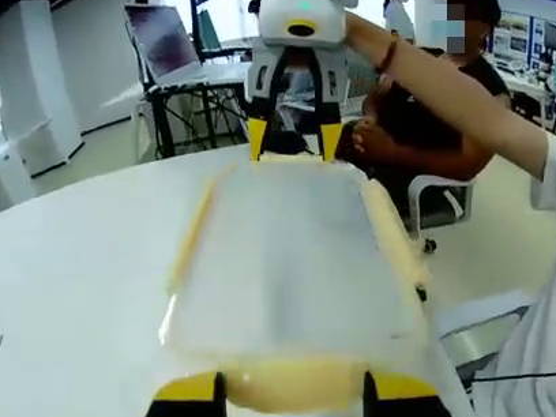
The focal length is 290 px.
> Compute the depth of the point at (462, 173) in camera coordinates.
28.9 in
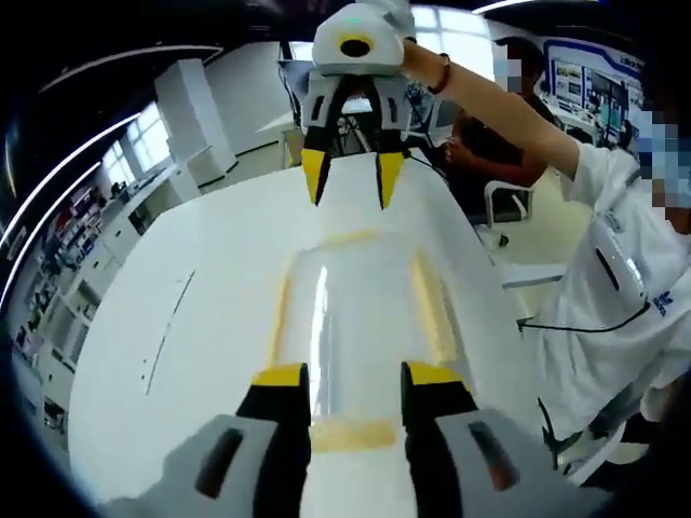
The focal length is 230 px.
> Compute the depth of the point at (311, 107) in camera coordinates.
6.7 in
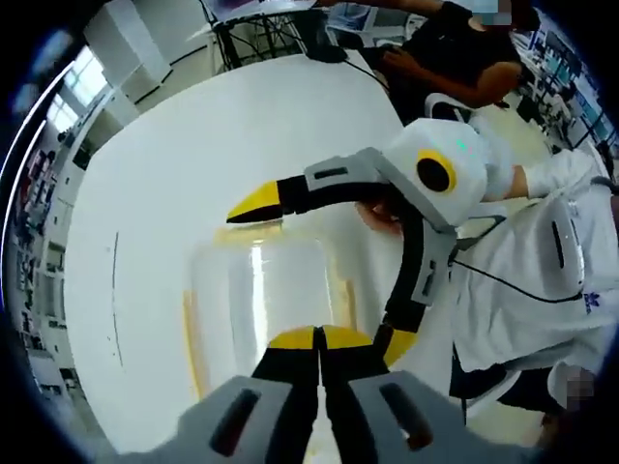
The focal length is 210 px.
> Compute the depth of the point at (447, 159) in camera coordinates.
3.4 in
